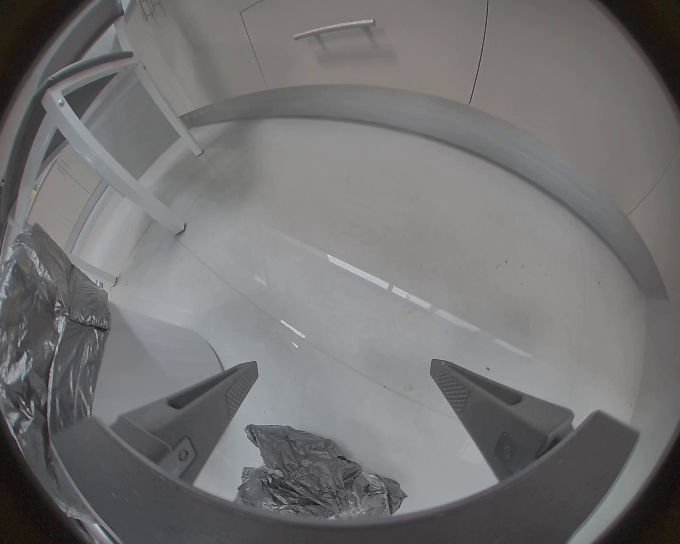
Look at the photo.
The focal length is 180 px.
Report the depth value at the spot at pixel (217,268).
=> Approximately 0.257m.
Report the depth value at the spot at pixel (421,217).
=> Approximately 0.245m.
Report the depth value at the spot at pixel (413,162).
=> Approximately 0.292m.
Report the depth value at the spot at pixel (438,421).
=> Approximately 0.150m.
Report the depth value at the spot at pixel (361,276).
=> Approximately 0.224m.
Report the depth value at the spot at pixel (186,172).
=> Approximately 0.415m.
